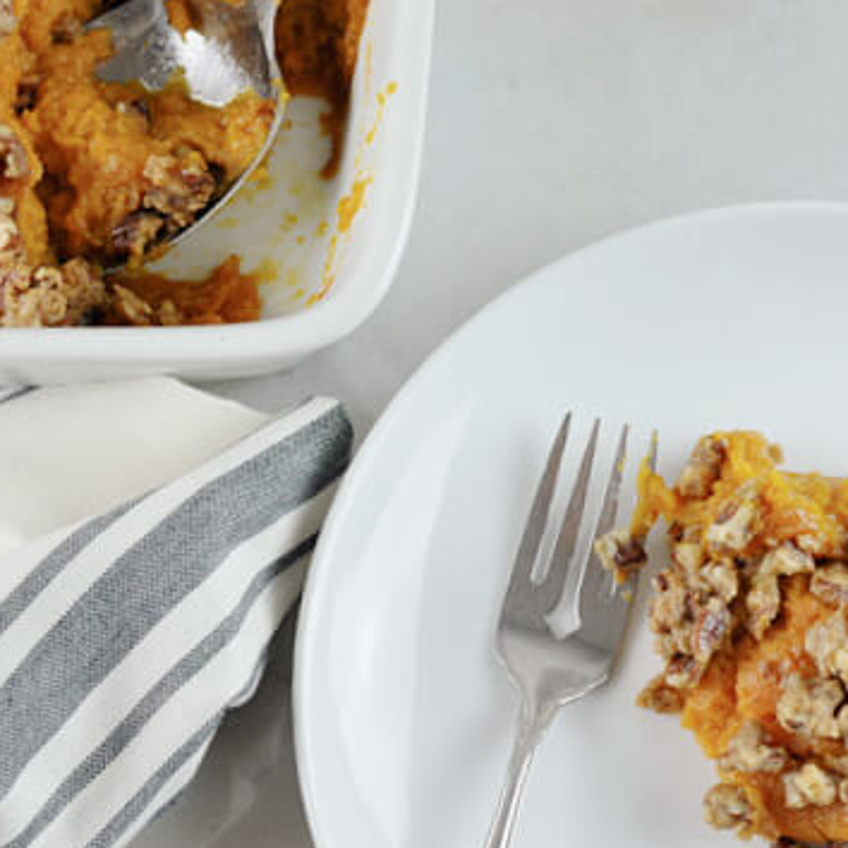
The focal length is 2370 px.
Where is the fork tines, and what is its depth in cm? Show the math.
Location: (556, 571)
Edge pixels: (542, 621), (595, 422)
Apparent size = sqrt((595 - 542)**2 + (621 - 422)**2) = 206 px
Real size ~ 5.0 cm
Distance = focal length * real size / apparent size = 2370 * 5.0 / 206 = 57.5 cm
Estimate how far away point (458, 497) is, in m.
0.579
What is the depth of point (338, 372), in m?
0.609
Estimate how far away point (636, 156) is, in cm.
62.7
